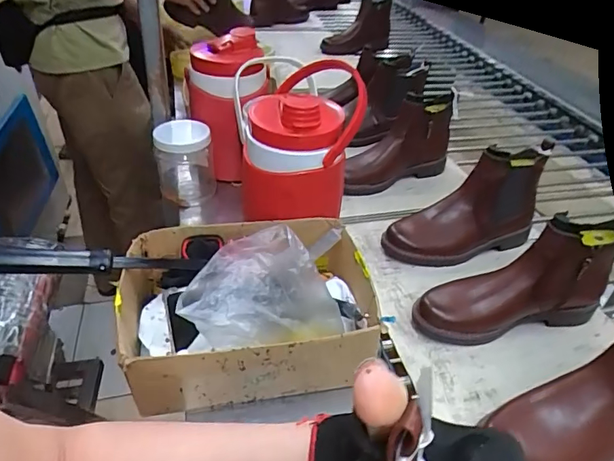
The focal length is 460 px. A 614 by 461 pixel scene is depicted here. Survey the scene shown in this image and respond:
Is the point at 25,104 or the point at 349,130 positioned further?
the point at 25,104

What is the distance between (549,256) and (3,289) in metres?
0.762

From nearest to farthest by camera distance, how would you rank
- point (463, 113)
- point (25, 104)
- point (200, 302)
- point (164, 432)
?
point (164, 432), point (200, 302), point (463, 113), point (25, 104)

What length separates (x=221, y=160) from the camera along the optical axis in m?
0.860

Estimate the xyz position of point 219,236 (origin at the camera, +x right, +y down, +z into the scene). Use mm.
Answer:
(-113, 7, 594)

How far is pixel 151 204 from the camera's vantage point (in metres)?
1.253

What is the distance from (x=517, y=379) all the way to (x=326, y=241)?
0.994 feet

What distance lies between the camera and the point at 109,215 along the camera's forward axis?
126.3 centimetres

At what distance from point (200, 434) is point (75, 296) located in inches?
59.40

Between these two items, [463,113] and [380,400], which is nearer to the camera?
[380,400]

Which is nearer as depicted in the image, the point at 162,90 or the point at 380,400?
the point at 380,400

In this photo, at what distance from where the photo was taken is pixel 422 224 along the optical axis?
0.762m

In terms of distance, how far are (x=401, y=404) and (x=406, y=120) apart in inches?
31.10

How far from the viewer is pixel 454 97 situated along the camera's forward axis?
0.908 metres

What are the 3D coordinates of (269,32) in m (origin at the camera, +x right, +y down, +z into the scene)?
(-0.123, -0.657, 1.535)

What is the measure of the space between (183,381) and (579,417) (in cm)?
41.7

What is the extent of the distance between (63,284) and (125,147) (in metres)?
0.699

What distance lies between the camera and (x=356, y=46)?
1.546 meters

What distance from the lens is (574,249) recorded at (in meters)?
0.585

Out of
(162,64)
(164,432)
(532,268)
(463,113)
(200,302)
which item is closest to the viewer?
(164,432)

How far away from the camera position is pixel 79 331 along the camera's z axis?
156.8 centimetres

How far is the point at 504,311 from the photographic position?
0.622 m

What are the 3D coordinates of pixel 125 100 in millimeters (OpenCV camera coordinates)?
(-422, -302, 1071)
